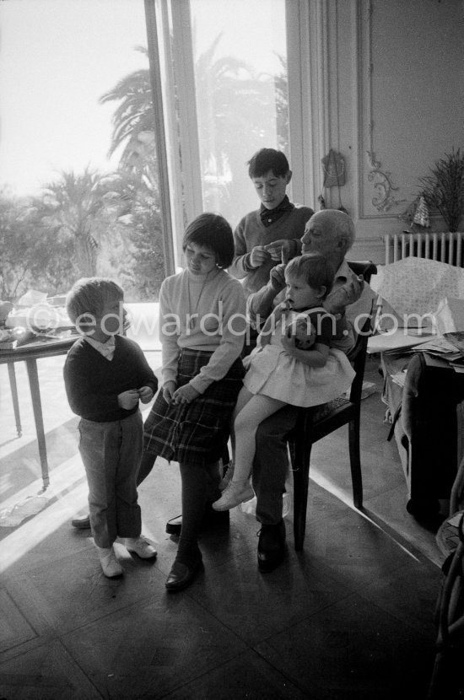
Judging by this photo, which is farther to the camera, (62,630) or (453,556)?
(62,630)

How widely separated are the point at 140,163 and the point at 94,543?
351 cm

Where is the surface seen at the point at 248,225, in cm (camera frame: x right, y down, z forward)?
(7, -56, 264)

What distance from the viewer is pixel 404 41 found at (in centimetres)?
500

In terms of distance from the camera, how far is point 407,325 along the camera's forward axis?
325 centimetres

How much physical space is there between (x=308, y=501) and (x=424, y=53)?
4.24 m

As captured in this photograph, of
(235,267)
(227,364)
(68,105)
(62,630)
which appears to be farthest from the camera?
(68,105)

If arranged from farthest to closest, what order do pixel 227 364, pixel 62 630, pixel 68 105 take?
pixel 68 105 > pixel 227 364 > pixel 62 630

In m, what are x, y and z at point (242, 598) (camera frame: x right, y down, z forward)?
(0.03, 0.79, 1.86)

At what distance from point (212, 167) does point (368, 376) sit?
7.30 ft

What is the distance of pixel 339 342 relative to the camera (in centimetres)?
212

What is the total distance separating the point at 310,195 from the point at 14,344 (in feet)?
11.5

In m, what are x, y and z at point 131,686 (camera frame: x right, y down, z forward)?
(-0.26, 0.87, 1.51)

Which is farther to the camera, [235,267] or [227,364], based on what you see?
[235,267]

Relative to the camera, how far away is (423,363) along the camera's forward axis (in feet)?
7.00

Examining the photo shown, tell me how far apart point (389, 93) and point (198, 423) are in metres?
4.21

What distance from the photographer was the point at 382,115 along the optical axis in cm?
510

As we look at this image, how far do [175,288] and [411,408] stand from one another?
3.25 ft

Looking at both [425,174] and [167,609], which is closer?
[167,609]

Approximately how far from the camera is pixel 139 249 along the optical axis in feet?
16.3

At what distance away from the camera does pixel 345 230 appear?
2141 mm

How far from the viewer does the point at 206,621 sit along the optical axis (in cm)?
175

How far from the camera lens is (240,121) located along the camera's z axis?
505 cm
